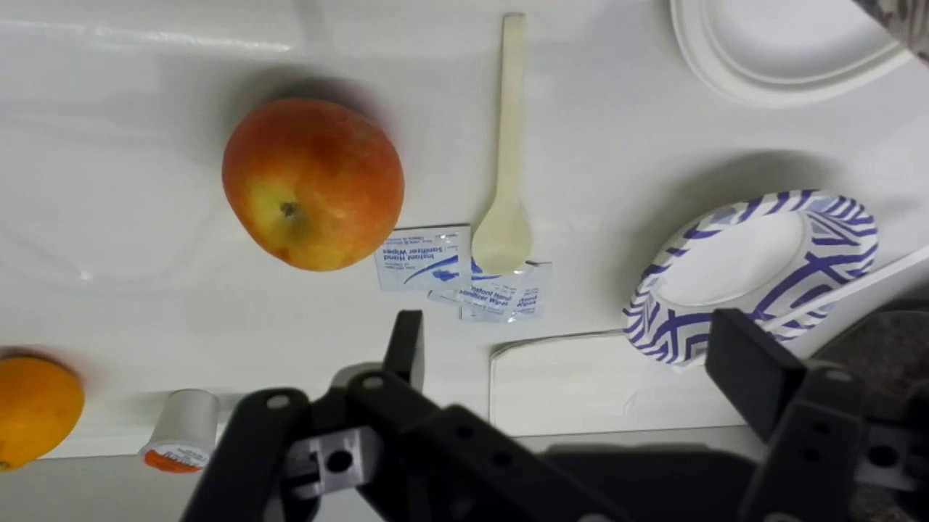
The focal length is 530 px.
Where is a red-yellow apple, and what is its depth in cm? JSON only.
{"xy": [310, 162], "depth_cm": 20.7}
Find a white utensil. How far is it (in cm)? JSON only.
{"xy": [501, 245], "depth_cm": 31.3}
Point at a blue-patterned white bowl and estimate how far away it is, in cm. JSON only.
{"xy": [665, 327], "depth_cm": 36.7}
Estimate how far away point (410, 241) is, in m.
0.307
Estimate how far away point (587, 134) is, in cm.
27.0
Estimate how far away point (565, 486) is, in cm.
7.6
